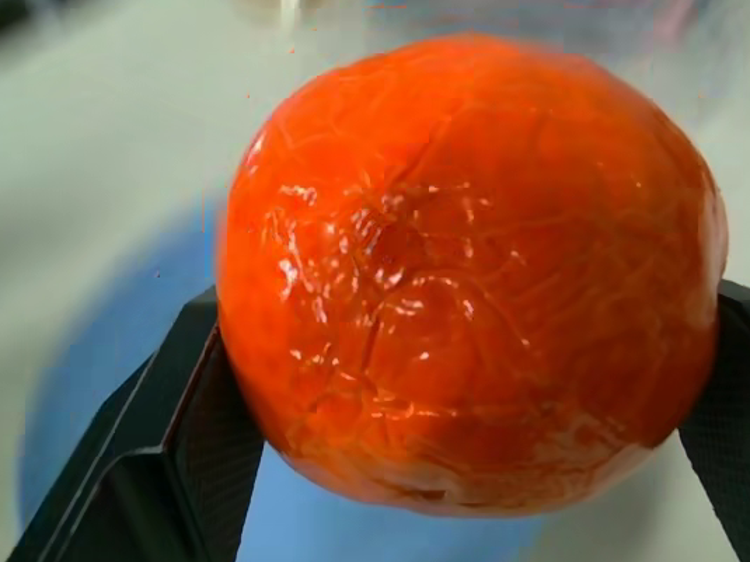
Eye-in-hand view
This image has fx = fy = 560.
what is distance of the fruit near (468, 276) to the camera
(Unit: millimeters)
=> 58
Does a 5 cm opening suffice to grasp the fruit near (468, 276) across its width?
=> no
